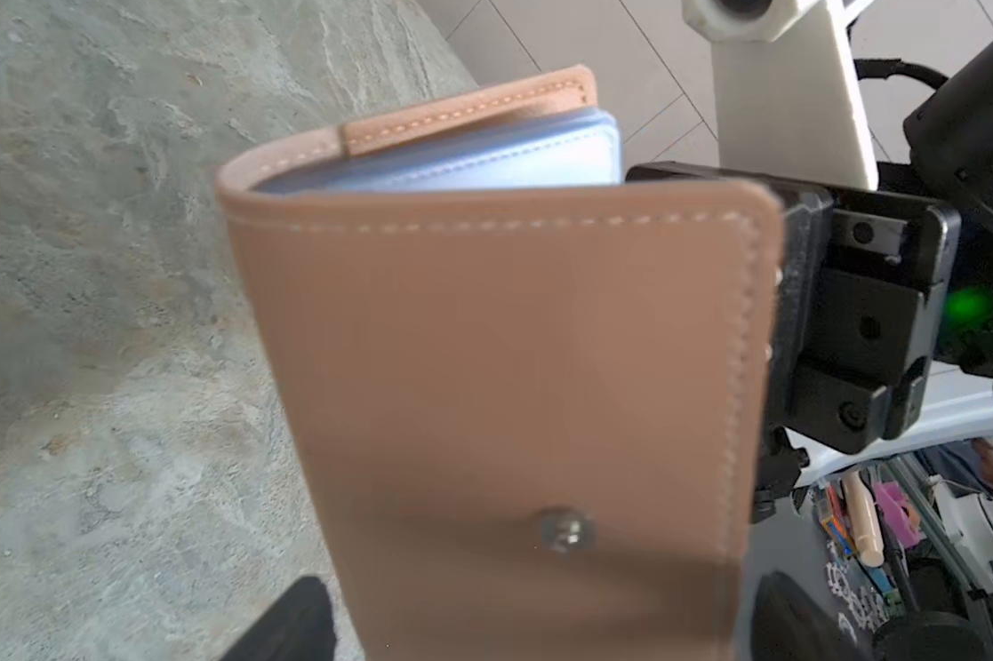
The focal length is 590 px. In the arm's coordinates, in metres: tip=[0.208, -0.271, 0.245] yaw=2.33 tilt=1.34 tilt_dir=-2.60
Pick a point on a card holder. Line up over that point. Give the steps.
Card holder: pixel (513, 346)
Going straight down, the gripper lands at: (533, 608)
Offset right in the image ≈ -0.029 m
Offset up in the image ≈ 0.017 m
Image right, in the arm's axes = (cos(yaw), sin(yaw)) = (cos(2.33), sin(2.33)) = (-0.688, 0.725)
Image up, in the arm's axes = (-sin(yaw), cos(yaw)) = (-0.725, -0.688)
Move = offset right · image right + offset up · image up = -0.029 · (-0.688, 0.725) + 0.017 · (-0.725, -0.688) = (0.008, -0.033) m
Target = tip + move = (0.208, -0.271) + (0.008, -0.033) = (0.216, -0.304) m
Distance to move = √(0.008² + (-0.033)²) = 0.034 m
Lined up already (within 0.02 m)? 0.034 ≥ 0.02, so no
